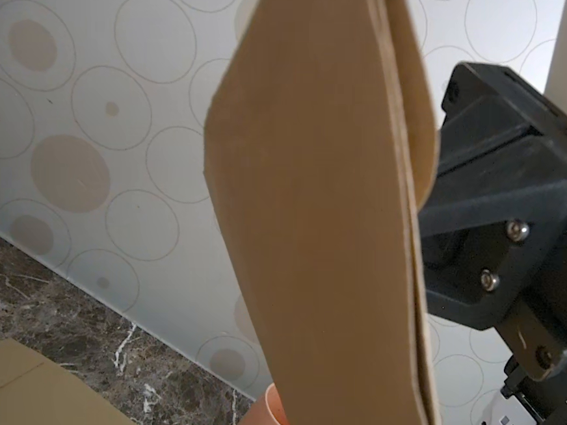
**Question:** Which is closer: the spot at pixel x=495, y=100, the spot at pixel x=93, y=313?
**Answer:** the spot at pixel x=495, y=100

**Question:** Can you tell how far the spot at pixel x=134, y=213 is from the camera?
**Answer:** approx. 29.8 inches

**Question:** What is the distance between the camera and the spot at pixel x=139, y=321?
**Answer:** approx. 31.2 inches

